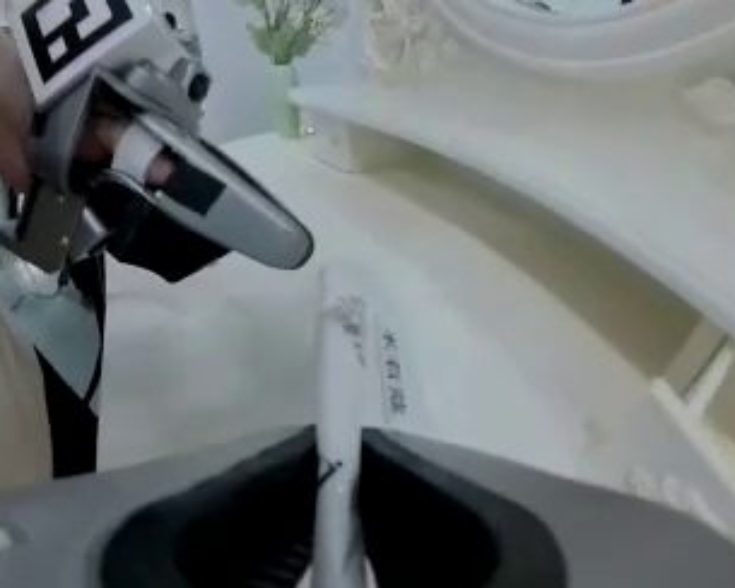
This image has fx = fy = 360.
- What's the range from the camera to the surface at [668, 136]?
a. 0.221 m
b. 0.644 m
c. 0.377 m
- a
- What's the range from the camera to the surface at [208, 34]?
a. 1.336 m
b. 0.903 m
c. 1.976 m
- b
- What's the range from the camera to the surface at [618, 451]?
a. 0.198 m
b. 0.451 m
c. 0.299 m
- a
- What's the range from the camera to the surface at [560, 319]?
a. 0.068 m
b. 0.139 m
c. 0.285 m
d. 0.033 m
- c
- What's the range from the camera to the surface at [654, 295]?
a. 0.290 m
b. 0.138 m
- a
